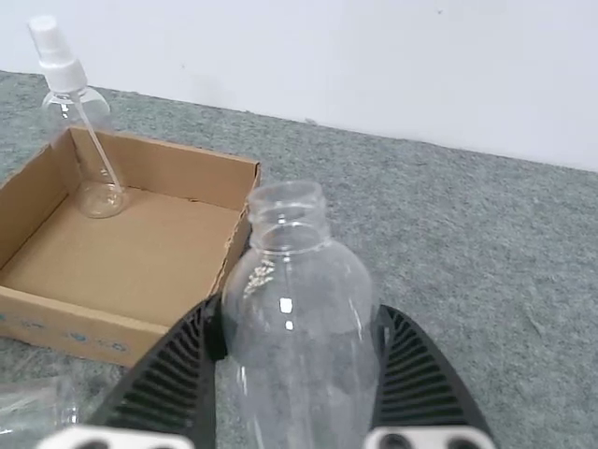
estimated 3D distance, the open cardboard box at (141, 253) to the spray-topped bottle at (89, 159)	8 cm
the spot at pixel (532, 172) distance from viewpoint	46 cm
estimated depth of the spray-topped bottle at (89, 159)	31 cm
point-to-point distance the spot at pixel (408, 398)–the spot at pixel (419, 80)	40 cm
